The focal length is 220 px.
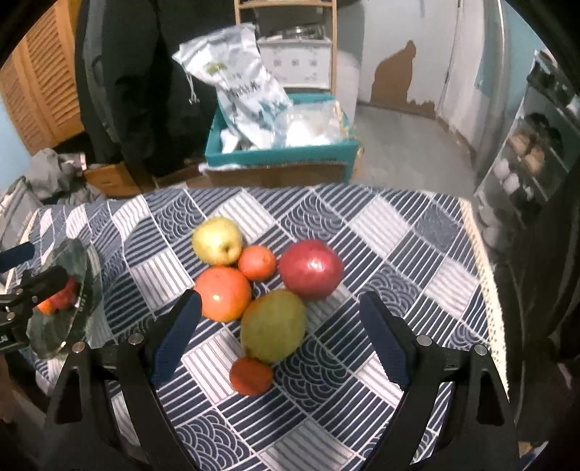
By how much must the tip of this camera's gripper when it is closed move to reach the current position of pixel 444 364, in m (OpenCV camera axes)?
(0.058, 0.011, -0.075)

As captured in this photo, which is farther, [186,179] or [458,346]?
[186,179]

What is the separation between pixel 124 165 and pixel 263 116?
62.8 centimetres

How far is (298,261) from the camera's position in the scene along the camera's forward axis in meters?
0.232

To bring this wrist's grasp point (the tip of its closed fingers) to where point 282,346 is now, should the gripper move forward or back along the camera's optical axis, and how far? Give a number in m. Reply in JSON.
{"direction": "forward", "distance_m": 0.064}

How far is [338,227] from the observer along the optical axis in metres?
0.312

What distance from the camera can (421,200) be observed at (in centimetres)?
31.4

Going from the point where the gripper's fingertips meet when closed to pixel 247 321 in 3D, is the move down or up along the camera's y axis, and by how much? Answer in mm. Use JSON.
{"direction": "down", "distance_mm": 51}

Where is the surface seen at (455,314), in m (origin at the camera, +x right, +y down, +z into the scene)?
(0.237, 0.109, 0.220)

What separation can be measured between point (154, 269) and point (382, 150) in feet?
3.737

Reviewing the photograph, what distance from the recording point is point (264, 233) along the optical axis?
0.319 m

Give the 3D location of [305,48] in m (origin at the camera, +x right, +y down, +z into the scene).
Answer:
(0.073, -0.537, 0.476)

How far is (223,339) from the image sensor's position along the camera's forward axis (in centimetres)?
24.4

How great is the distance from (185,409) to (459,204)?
0.502 m

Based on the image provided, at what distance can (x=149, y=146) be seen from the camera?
535 millimetres

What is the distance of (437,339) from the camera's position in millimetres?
213

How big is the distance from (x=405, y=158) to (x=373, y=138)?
0.721ft

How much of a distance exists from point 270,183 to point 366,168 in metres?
0.622

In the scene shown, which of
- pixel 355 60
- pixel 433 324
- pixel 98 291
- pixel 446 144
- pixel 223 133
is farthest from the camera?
pixel 446 144

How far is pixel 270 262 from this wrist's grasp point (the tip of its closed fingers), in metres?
0.132

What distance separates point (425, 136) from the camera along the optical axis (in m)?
1.110

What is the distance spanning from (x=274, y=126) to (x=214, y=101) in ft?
0.686

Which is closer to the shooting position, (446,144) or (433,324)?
(433,324)

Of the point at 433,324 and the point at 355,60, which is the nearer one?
the point at 433,324

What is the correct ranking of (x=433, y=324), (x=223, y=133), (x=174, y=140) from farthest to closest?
(x=174, y=140), (x=223, y=133), (x=433, y=324)

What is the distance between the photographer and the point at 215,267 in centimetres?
24.7

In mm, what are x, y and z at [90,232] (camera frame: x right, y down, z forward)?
(-394, -4, 340)
